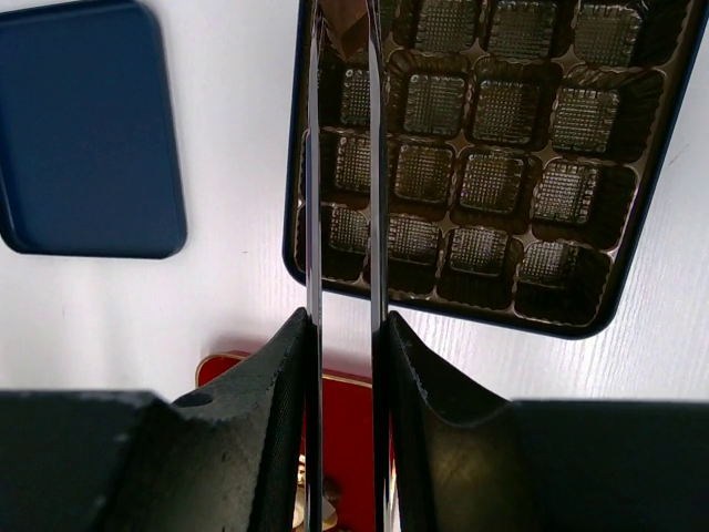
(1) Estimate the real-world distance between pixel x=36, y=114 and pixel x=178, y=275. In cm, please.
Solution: 17.0
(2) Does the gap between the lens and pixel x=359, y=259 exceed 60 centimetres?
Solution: No
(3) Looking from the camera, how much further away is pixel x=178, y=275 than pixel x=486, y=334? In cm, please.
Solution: 5.3
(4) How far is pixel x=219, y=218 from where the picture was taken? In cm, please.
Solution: 32.4
